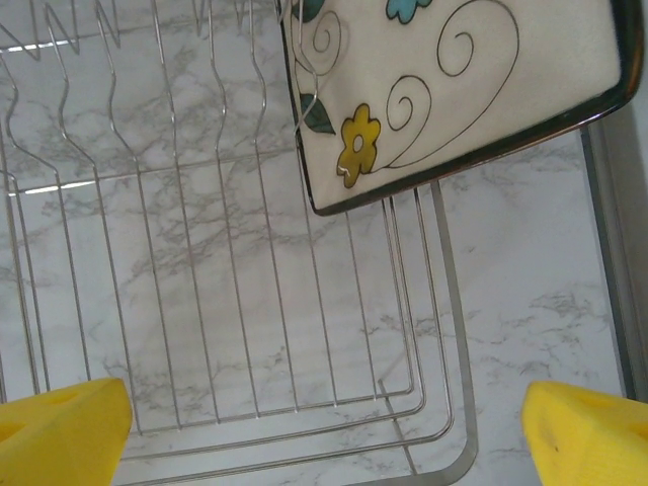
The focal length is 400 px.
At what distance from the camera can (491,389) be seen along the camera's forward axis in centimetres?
32.3

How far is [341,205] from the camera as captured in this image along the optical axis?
25.2 cm

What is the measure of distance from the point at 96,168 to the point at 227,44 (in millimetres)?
147

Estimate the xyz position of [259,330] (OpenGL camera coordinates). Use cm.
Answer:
(-5.2, -6.8, -32.2)

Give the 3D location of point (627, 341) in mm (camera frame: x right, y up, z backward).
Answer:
(254, -80, -330)

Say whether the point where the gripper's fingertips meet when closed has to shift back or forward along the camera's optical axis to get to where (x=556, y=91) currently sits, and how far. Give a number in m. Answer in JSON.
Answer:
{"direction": "forward", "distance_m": 0.032}

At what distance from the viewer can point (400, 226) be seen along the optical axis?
32.3 centimetres

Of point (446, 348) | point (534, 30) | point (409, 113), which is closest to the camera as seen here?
point (534, 30)

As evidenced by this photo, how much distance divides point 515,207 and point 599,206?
7.2 centimetres

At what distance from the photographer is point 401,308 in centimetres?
32.2

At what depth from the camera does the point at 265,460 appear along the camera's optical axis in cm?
32.3

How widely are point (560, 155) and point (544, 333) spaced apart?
0.480ft

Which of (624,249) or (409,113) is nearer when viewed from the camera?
(409,113)

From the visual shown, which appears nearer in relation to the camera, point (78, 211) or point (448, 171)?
point (448, 171)

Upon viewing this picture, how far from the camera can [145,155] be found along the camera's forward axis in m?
0.32

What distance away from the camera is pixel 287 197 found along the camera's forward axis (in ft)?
1.06

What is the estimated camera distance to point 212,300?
32.2 centimetres

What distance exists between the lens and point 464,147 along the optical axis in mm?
160

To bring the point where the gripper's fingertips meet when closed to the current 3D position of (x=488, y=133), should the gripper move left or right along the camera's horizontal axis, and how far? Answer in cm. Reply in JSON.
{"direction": "right", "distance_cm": 6.1}

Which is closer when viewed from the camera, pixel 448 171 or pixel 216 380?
pixel 448 171

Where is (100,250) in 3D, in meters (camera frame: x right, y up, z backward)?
(-0.182, -0.003, -0.322)

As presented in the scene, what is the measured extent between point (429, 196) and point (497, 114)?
17.8 centimetres

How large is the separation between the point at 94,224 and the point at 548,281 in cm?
37.3

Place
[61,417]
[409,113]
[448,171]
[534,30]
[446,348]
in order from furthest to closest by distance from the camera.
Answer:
1. [446,348]
2. [409,113]
3. [448,171]
4. [534,30]
5. [61,417]

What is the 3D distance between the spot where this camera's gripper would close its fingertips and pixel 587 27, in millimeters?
127

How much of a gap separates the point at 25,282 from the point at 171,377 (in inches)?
5.60

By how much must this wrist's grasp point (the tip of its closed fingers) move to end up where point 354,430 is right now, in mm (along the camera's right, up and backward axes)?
(25, -114, -229)
